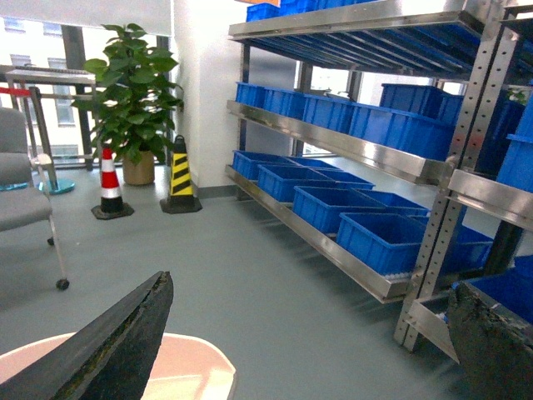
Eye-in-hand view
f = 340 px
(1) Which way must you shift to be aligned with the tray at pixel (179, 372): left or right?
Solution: left
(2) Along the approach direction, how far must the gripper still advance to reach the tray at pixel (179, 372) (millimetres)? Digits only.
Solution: 82
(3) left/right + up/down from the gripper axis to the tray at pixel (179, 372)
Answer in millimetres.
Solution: left by 82, down by 170
